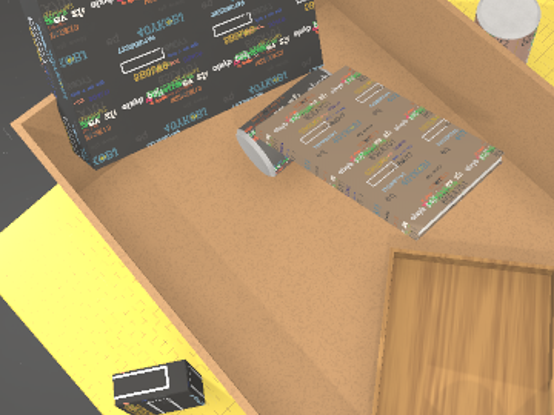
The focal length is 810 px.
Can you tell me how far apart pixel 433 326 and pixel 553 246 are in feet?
0.512

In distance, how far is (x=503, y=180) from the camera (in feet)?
2.906

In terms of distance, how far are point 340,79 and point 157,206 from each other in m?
0.251

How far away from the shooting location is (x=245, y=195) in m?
0.913

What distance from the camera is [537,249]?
85.2cm

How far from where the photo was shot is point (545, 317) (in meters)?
0.821

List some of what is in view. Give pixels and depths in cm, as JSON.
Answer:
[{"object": "box", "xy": [171, 17], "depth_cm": 77.4}, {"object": "book", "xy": [380, 149], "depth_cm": 78.8}]

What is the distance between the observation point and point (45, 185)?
178.6 cm

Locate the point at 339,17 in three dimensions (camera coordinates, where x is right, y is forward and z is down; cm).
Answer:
(7.7, 99.1, -23.5)

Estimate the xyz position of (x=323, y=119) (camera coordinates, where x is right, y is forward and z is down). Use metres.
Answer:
(0.048, 0.821, -0.090)

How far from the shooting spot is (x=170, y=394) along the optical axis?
2.484ft

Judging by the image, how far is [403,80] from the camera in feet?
3.109

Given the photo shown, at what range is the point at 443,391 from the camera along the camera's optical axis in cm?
80.5

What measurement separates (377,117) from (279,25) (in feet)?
0.474
